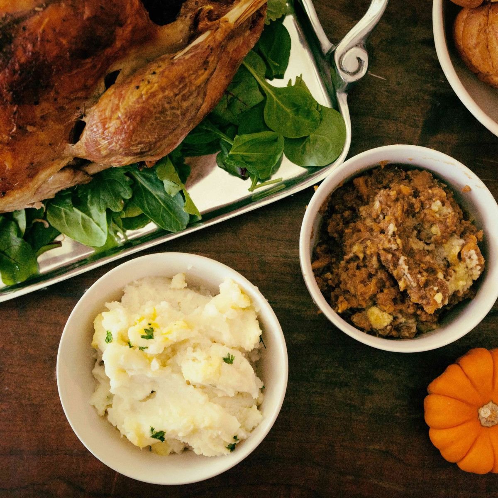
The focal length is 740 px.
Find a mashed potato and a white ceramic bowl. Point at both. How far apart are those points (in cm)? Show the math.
Mashed potato: pixel (178, 366), depth ≈ 46.7 cm
White ceramic bowl: pixel (84, 380), depth ≈ 49.5 cm
Difference across the image ≈ 6.7 cm
Depth difference = 49.5 − 46.7 = 2.8 cm
Straight-line distance = √(difference across the image² + depth difference²) = √(6.7² + 2.8²) = 7.3 cm
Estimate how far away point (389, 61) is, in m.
0.56
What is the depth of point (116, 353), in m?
0.45
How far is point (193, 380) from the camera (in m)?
0.46
